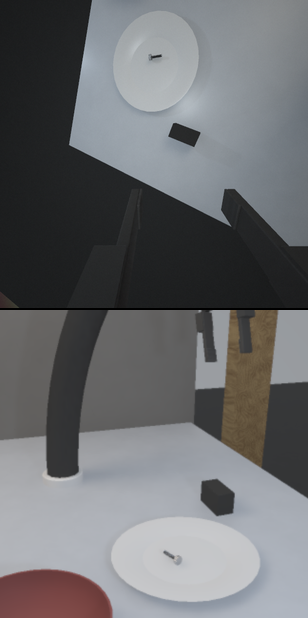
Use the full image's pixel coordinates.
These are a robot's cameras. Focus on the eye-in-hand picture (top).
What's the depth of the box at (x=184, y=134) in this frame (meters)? 0.362 meters
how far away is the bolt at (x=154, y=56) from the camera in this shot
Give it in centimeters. 37.2 centimeters
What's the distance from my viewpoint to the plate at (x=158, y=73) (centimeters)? 38.7 centimeters
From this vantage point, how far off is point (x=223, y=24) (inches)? 12.8 inches
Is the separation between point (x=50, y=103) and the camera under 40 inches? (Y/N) N
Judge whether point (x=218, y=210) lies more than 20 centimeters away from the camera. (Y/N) Y
